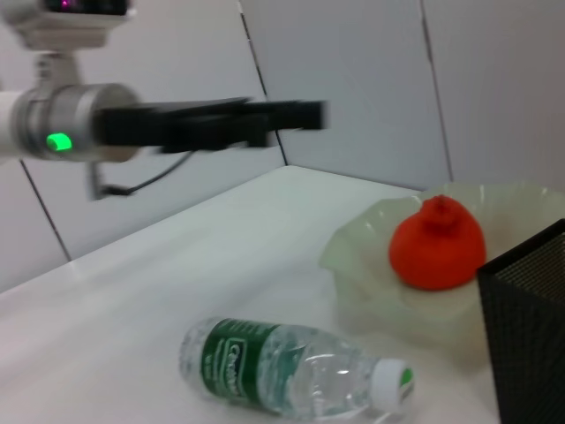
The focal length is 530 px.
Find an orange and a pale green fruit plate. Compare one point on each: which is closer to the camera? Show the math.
Orange: at (439, 245), depth: about 46.5 cm
Pale green fruit plate: at (353, 256), depth: about 52.1 cm
Comparison: 46.5 < 52.1
Answer: orange
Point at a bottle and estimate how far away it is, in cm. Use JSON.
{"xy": [291, 369], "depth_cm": 36.0}
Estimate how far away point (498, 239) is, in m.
0.50
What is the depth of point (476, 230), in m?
0.47
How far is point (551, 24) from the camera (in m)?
0.47
